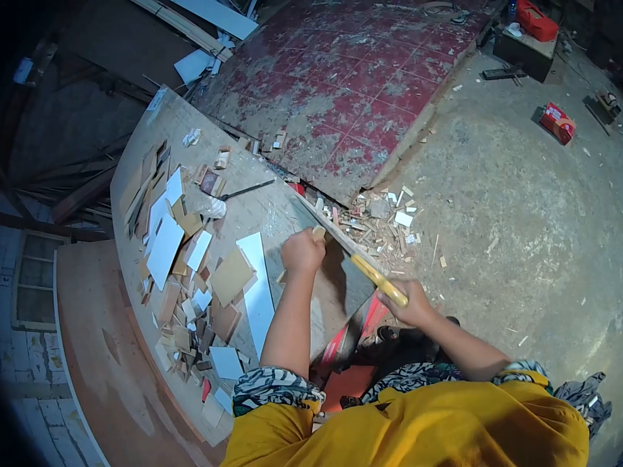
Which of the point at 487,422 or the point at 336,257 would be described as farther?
the point at 336,257

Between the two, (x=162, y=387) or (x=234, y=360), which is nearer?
(x=234, y=360)

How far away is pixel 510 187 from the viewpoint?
0.953 metres

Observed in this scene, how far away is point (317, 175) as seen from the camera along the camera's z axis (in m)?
1.369

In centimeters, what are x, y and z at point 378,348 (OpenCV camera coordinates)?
(35.9, 63.4, 117.6)

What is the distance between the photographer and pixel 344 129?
1327 millimetres

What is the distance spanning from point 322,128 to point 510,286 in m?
1.431

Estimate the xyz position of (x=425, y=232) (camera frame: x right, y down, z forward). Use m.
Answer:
(0.597, -0.010, 1.162)

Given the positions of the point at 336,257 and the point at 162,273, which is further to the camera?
the point at 162,273

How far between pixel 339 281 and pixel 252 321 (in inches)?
11.96

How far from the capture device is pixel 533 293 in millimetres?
825

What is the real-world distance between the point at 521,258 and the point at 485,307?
331 millimetres

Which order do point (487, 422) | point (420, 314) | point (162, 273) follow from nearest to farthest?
point (487, 422)
point (420, 314)
point (162, 273)

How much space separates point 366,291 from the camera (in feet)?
1.822

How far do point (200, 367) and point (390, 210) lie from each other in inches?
46.46

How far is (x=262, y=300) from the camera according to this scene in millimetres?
670

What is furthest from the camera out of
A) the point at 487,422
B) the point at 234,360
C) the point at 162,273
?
the point at 162,273

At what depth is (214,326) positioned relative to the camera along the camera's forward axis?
2.406 feet

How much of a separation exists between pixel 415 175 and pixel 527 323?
106.3 centimetres

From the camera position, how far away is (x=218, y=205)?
768mm

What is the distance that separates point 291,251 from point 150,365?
1499 millimetres

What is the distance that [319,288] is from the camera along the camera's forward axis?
0.609m

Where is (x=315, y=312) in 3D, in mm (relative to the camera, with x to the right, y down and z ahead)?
(6, 206, 601)
